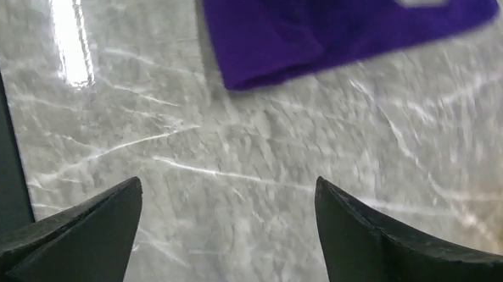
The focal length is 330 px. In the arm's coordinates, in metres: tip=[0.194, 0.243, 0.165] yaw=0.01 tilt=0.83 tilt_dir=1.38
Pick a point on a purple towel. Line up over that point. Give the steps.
Purple towel: at (294, 9)
Going straight down, the gripper lands at: (198, 154)
Error right in the image ≈ 0.085 m
Error up in the image ≈ 0.130 m
Image right, in the arm's axes = (cos(yaw), sin(yaw)) = (cos(0.01), sin(0.01)) = (1.000, 0.010)
Image up, in the arm's axes = (-sin(yaw), cos(yaw)) = (-0.010, 1.000)
Move = error right * image right + error up * image up = 0.085 * (1.000, 0.010) + 0.130 * (-0.010, 1.000) = (0.084, 0.131) m
Target = tip + move = (0.194, 0.243) + (0.084, 0.131) = (0.278, 0.374) m
Distance to move = sqrt(0.084^2 + 0.131^2) = 0.156 m
Lined up before moving (within 0.02 m)? 0.156 >= 0.02, so no
